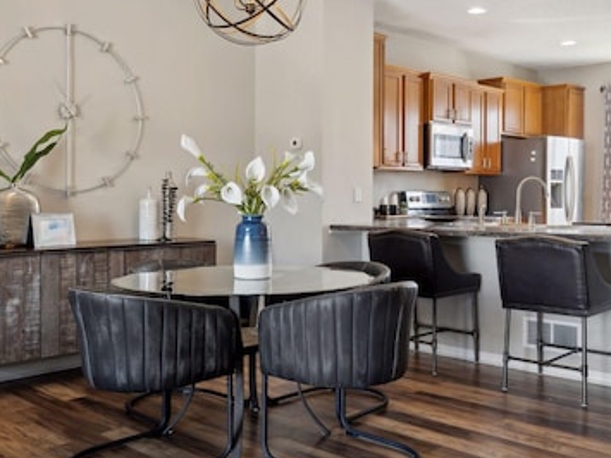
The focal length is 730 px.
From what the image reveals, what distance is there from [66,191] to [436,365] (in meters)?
2.57

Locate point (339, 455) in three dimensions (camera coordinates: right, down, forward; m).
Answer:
(0.14, 0.94, 3.05)

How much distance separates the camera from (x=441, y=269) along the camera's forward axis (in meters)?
4.48

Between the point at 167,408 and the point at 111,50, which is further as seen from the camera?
the point at 111,50

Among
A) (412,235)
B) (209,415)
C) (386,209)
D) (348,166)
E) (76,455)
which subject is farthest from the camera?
(386,209)

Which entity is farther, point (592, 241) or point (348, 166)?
point (348, 166)

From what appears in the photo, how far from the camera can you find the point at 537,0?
18.8 feet

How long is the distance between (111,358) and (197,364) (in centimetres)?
31

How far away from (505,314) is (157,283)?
244cm

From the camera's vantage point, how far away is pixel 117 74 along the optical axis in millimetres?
4868

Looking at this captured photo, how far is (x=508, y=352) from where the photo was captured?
423 centimetres

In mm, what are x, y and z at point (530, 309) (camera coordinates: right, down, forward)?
(1234, 437, 3965)

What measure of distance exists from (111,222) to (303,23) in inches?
77.8

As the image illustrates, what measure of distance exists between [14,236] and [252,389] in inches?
63.9

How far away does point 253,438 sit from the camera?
3301 millimetres

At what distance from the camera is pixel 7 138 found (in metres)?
4.38

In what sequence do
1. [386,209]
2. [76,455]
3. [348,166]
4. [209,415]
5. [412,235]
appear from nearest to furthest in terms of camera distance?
1. [76,455]
2. [209,415]
3. [412,235]
4. [348,166]
5. [386,209]

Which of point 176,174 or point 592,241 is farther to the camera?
point 176,174

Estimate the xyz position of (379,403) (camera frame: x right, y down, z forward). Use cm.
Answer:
(39, 90, 380)

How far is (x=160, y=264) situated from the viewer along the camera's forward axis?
4569mm

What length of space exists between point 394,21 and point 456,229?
2.66 metres

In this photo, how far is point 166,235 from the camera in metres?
4.89

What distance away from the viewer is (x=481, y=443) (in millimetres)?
3190
